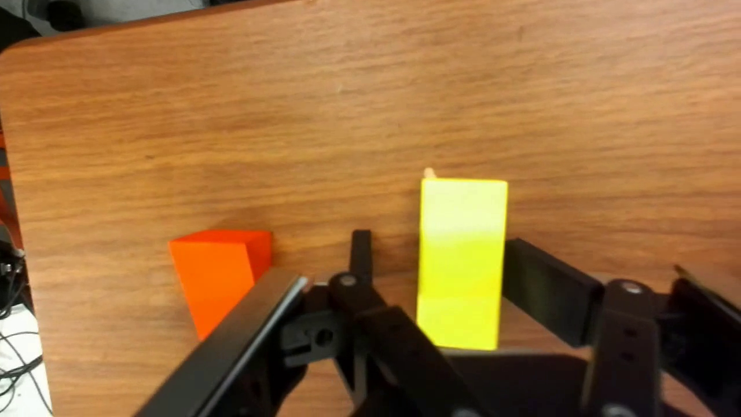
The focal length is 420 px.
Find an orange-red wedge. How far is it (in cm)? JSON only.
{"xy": [214, 266], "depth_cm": 15.7}
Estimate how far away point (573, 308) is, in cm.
12.0
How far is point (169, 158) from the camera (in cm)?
17.8
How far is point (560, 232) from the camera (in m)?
0.156
